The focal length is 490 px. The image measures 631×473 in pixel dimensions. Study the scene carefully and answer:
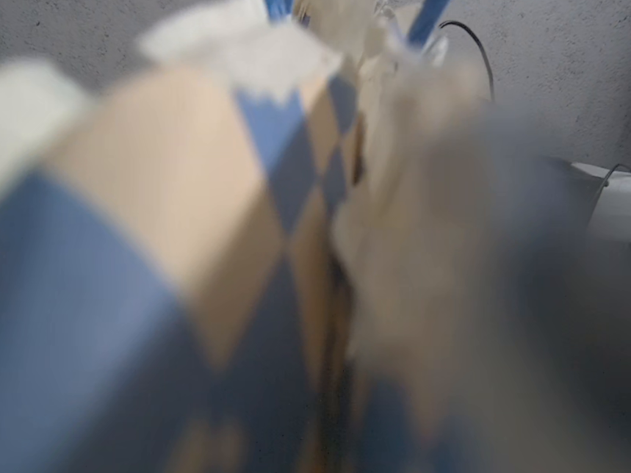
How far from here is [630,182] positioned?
0.483 metres

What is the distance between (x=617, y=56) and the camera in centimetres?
69.5

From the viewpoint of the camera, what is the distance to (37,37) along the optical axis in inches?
27.69

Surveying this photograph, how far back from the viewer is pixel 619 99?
28.28 inches

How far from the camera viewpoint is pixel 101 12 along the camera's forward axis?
68.8 centimetres

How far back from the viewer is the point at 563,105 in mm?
724

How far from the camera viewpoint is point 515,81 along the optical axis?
71.2 centimetres
